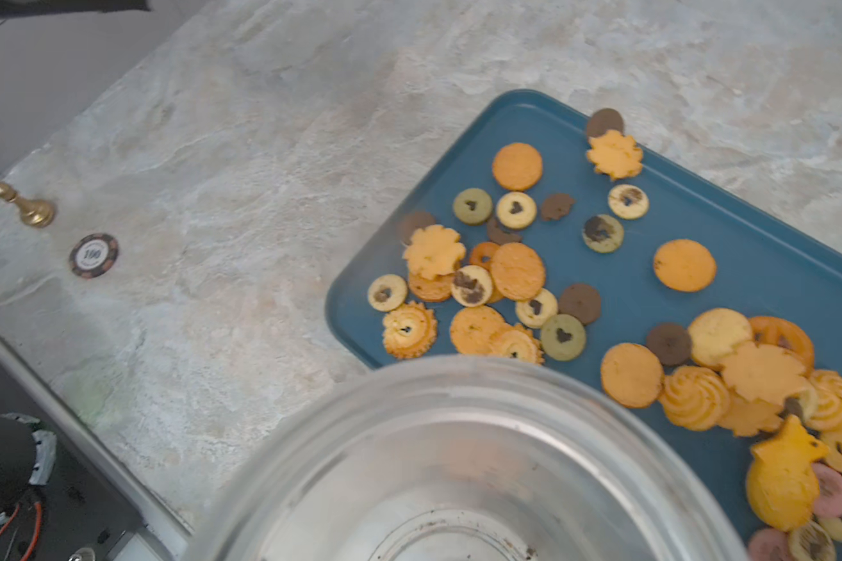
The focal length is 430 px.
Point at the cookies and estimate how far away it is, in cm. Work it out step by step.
Position in the image: (760, 373)
Edges: (760, 400), (772, 345)
Size in the image = √((772 − 760)² + (400 − 345)²) = 56 px
Physical size ≈ 3.6 cm
Distance = focal length × physical size / size in the image = 430 × 3.6 / 56 = 27.6 cm
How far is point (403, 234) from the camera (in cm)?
35.0
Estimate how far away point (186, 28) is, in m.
0.46
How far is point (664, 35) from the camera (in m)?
0.41
